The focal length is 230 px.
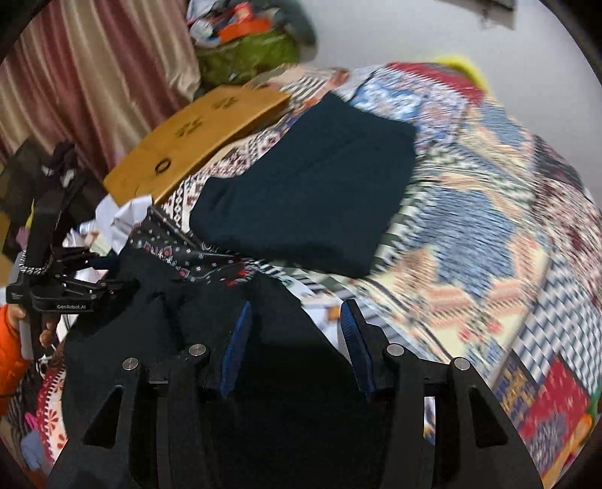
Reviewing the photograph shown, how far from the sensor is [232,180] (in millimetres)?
321

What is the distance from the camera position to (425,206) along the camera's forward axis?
21.6 cm

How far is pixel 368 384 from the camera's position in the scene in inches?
2.53

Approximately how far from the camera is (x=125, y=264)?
0.25m

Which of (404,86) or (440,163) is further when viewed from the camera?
(404,86)

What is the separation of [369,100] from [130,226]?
20.90 inches

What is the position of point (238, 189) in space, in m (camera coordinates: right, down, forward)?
(-0.077, -0.084, 0.309)

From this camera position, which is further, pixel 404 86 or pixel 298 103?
pixel 298 103

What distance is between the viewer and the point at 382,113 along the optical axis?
0.37m

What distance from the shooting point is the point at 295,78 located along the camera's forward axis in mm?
675

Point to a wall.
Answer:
(414, 29)

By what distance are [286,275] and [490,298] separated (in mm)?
192

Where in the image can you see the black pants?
[158, 320]

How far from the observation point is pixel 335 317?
0.15 m

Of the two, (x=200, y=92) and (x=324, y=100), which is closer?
(x=324, y=100)

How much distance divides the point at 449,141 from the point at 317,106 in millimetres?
245

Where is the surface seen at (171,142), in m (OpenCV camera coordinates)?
(-0.326, -0.287, 0.510)

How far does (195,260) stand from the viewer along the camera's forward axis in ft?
0.93

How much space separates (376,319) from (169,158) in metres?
0.55
